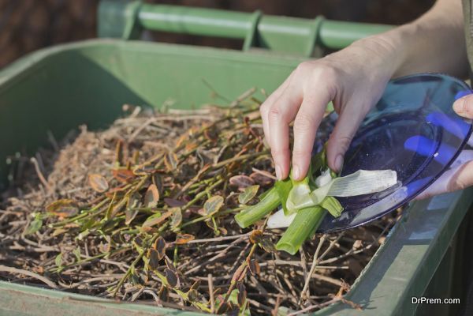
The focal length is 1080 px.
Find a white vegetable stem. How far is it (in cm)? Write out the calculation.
Position in the image: (340, 187)
Opposite edges: (287, 201), (396, 174)
Apparent span = √((396 - 287)² + (201 - 174)²) = 112 px
Real span ≈ 9.5 cm
Distance = focal length · real span / apparent span = 1080 · 9.5 / 112 = 91.6 cm
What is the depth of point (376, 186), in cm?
90.8
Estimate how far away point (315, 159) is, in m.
0.959
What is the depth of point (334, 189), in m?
0.912
